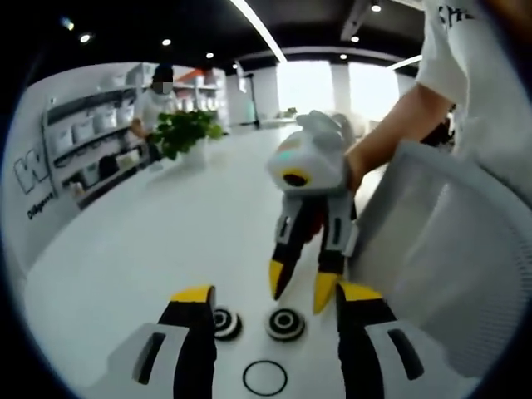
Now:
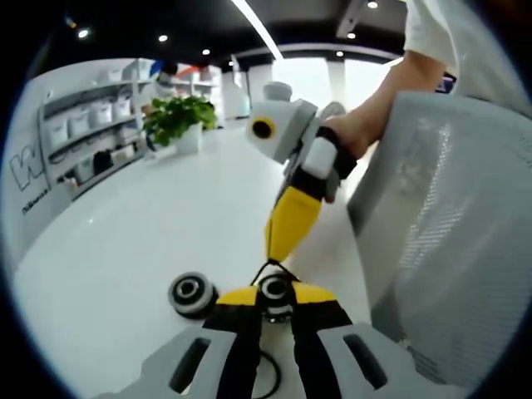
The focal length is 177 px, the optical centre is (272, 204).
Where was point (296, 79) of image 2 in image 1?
[300, 82]
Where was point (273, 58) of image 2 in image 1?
[277, 61]
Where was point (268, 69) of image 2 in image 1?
[273, 72]
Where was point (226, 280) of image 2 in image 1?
[246, 309]
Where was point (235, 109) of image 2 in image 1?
[240, 115]
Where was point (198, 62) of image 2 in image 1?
[202, 66]
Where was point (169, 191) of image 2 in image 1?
[183, 214]
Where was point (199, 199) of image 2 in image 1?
[213, 226]
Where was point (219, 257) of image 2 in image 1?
[238, 288]
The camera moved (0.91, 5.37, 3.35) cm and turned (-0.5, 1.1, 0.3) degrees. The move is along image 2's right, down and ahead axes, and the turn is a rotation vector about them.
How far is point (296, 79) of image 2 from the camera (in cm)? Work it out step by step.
Same point in image 1: (300, 82)
Lens distortion: too large to triangulate
Estimated depth ≈ 408.8 cm
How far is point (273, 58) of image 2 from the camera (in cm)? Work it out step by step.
Same point in image 1: (277, 61)
Lens distortion: too large to triangulate
Estimated depth ≈ 387.8 cm
